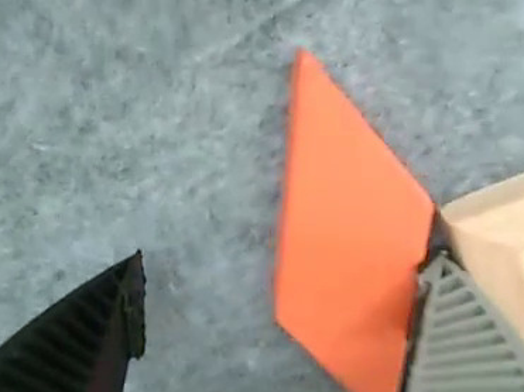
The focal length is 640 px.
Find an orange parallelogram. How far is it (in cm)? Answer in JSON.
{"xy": [343, 224], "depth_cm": 11.1}
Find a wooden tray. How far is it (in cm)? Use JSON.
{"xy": [520, 215], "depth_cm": 10.8}
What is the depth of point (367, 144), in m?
0.106
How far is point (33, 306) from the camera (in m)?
0.129
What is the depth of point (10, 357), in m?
0.096
